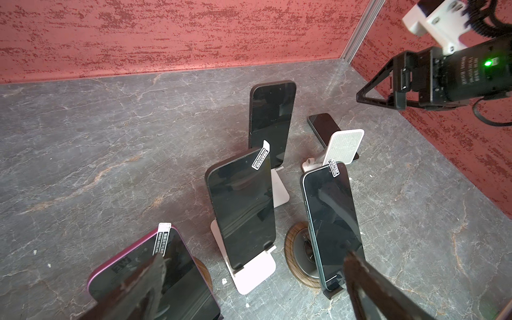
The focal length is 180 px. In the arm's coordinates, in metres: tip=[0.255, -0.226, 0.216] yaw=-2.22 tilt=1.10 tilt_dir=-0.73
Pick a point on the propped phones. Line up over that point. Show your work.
Propped phones: pixel (240, 211)
Where the gripper would land: (229, 287)
Offset right in the picture ≈ 0.001 m
Offset up in the picture ≈ 0.060 m
Picture right, in the arm's axes = (cos(yaw), sin(yaw)) = (cos(-2.22), sin(-2.22)) = (-0.605, -0.797)
Picture up, in the arm's axes = (-sin(yaw), cos(yaw)) = (0.797, -0.605)
Move = offset right * picture right + offset up * picture up = 0.001 * (-0.605, -0.797) + 0.060 * (0.797, -0.605) = (0.047, -0.037) m
Goal = tip + move = (0.255, -0.226) + (0.047, -0.037) = (0.302, -0.263) m
Length of the move = sqrt(0.047^2 + (-0.037)^2) = 0.060 m
Lined up to begin with (within 0.02 m)? 0.060 >= 0.02, so no
